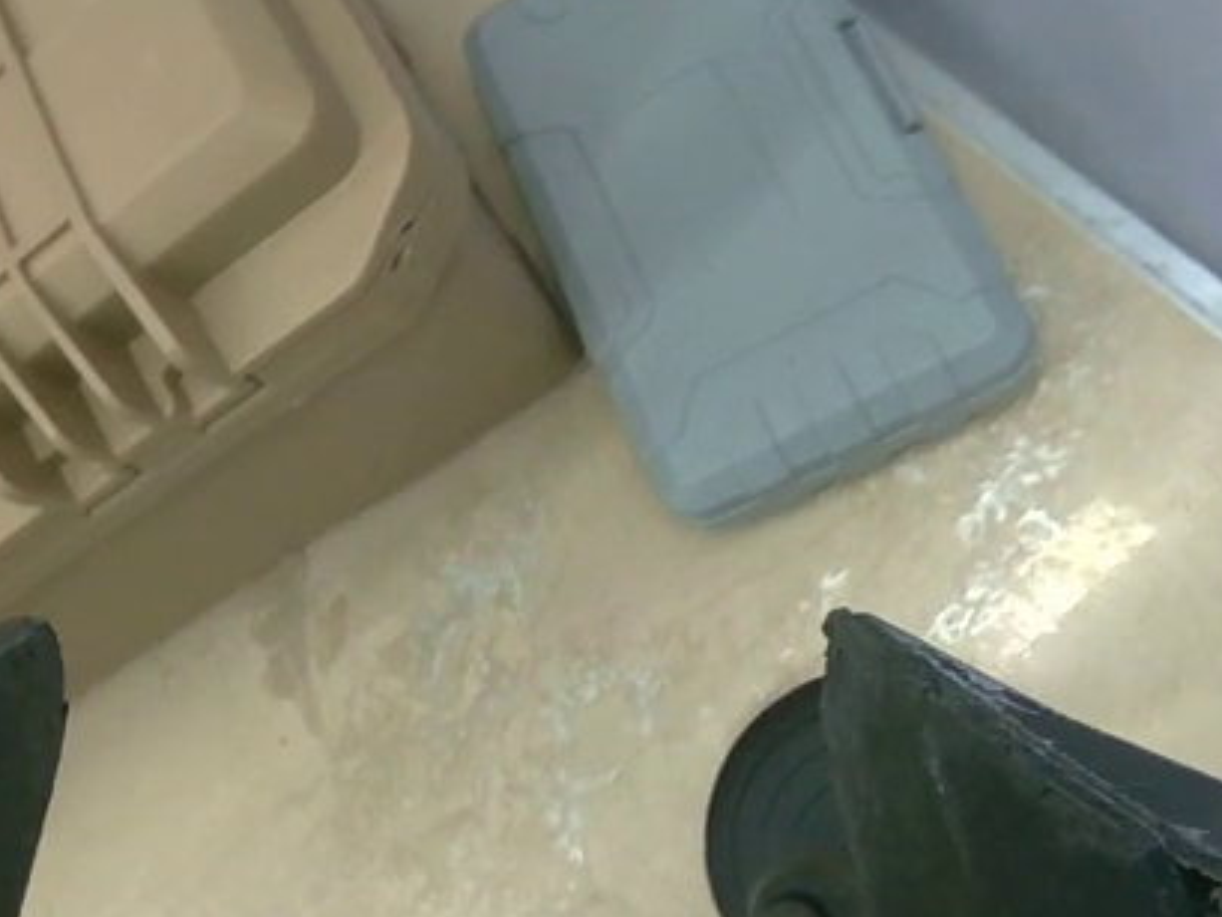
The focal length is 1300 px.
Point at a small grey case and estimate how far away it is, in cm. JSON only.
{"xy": [787, 282], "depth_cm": 38.6}
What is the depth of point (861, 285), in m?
0.377
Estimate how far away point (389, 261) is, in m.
0.292
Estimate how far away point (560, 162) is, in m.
0.426
